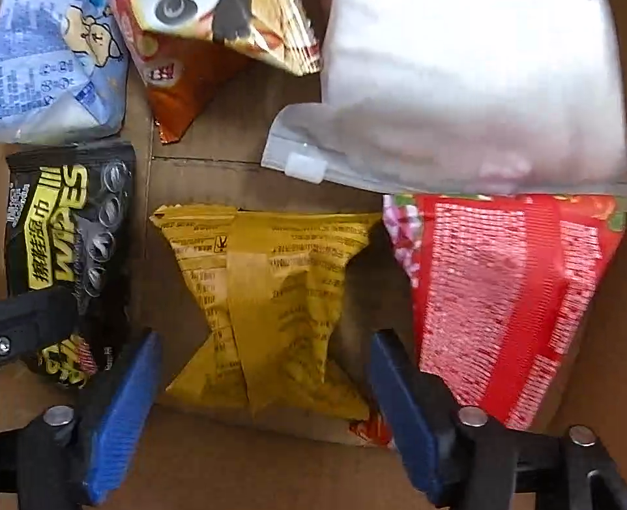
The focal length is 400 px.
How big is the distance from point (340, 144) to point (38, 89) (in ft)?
0.35

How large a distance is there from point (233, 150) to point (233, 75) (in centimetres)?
2.8

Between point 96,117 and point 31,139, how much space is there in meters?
0.03

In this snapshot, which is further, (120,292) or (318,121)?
(120,292)

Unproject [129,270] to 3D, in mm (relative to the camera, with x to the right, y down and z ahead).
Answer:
(-75, 7, 152)

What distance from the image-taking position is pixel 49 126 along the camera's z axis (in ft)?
0.37

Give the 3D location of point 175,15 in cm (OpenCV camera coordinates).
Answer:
(-3.3, -5.9, 8.2)

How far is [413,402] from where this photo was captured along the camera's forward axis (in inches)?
3.39

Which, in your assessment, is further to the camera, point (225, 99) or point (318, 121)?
point (225, 99)

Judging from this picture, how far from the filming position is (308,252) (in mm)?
119

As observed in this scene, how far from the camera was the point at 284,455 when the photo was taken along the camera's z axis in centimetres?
16.4

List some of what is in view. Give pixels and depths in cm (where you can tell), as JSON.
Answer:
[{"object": "yellow snack bag", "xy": [274, 305]}, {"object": "orange bag", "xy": [182, 90], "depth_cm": 11.6}, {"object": "white NMAY pouch", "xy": [463, 38], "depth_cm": 7.4}, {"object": "red bag", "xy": [508, 299]}]

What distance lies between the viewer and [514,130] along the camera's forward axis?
0.265 ft

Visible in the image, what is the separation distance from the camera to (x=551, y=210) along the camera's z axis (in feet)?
0.31

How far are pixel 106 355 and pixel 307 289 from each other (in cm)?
9.1

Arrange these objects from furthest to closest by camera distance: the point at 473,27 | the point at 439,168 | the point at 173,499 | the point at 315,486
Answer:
1. the point at 315,486
2. the point at 173,499
3. the point at 439,168
4. the point at 473,27

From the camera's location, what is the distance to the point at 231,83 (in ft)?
0.45

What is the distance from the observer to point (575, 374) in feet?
0.46
